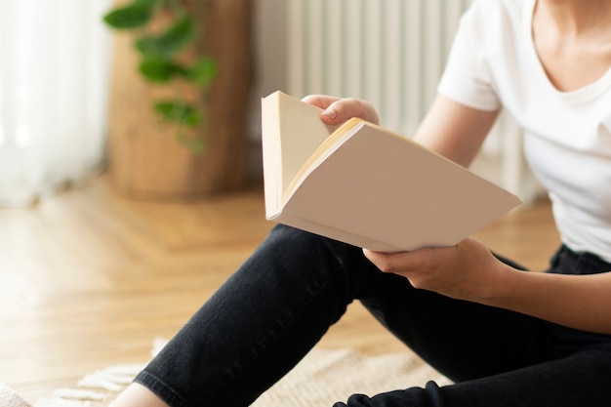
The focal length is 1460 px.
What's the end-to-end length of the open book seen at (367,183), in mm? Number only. 196
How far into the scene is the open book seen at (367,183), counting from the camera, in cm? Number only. 118.0
